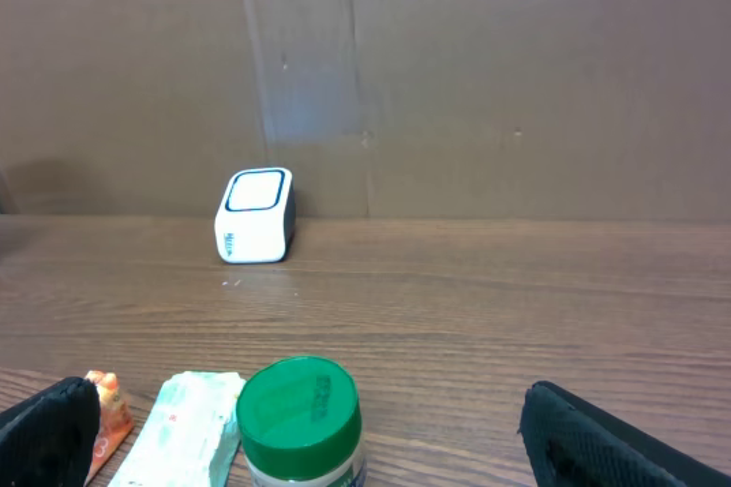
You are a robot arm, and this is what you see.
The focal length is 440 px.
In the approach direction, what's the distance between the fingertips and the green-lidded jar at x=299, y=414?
9.7 centimetres.
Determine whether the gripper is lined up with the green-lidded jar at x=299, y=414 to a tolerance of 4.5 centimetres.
No.
